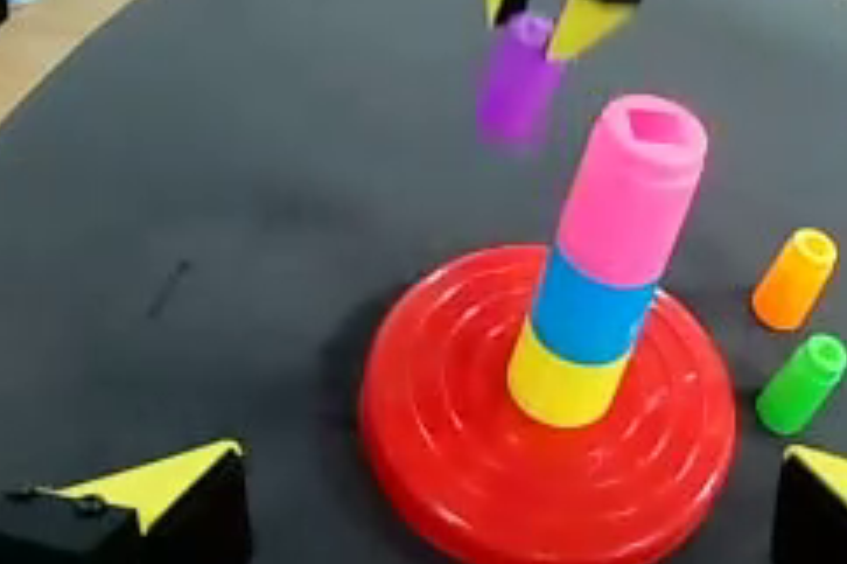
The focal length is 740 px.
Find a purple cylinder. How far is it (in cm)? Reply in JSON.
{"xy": [519, 82], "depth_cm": 33.3}
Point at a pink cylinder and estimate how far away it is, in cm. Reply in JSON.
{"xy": [628, 204], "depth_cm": 22.5}
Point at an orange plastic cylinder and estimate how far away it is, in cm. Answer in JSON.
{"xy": [799, 274], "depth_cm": 37.0}
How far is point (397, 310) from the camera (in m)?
0.334
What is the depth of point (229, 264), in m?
0.363
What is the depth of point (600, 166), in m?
0.227
